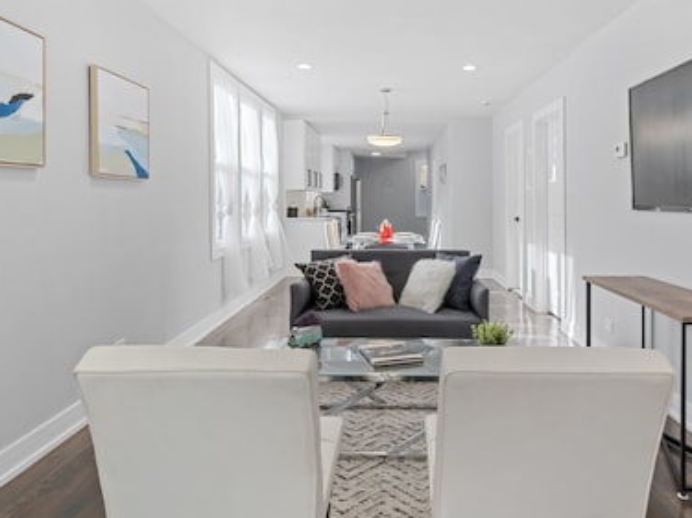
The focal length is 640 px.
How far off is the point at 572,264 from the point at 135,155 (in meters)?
3.63

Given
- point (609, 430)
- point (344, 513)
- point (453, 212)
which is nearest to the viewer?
point (609, 430)

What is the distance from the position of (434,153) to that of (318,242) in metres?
5.38

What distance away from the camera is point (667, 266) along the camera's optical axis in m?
3.57

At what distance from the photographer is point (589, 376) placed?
1454 millimetres

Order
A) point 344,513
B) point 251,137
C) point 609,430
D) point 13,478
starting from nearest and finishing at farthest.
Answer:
point 609,430, point 344,513, point 13,478, point 251,137

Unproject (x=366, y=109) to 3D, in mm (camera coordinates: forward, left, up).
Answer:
(9048, -305, 2136)

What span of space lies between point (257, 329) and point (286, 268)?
389 centimetres

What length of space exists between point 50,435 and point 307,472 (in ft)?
7.10

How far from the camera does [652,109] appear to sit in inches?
142

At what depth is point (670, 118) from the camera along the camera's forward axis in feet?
11.0

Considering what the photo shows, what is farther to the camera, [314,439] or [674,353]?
[674,353]

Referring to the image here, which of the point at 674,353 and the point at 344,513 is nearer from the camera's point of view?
the point at 344,513

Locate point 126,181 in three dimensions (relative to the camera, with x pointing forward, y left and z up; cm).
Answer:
(419, 138, 50)

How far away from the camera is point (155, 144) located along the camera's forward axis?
4.70 m

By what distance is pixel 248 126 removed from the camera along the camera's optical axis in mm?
7579

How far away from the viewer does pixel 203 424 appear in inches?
63.6

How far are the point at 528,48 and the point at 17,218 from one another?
13.7 ft

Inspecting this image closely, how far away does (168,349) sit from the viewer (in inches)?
63.6

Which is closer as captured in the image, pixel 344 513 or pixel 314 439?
pixel 314 439

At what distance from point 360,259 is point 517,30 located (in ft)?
7.03

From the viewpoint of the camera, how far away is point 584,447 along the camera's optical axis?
154cm

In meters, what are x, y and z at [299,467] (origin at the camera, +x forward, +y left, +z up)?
(1.65, 0.11, -0.53)
